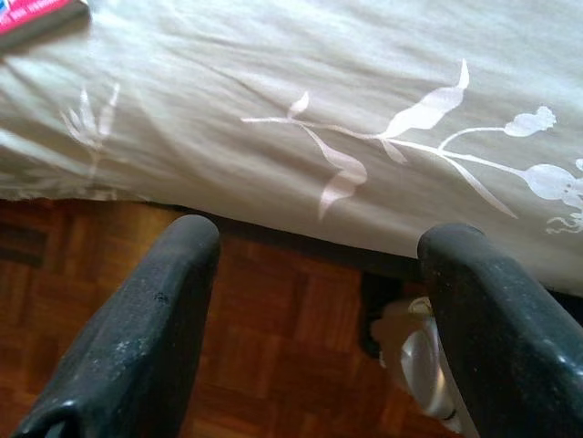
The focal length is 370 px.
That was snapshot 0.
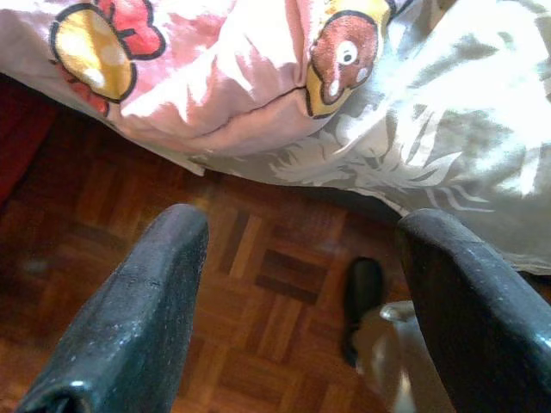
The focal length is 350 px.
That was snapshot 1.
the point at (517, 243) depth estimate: 307 mm.
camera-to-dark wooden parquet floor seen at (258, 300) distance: 693 mm.
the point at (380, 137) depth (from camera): 255 mm.
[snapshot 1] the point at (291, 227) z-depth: 692 mm.
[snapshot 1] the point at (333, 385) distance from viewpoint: 699 mm.
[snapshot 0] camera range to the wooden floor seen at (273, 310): 710 mm.
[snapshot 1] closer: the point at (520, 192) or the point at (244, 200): The point at (520, 192).
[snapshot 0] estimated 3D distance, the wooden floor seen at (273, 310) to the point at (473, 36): 594 mm.
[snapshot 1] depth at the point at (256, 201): 698 mm.
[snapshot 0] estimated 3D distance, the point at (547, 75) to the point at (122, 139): 259 mm.
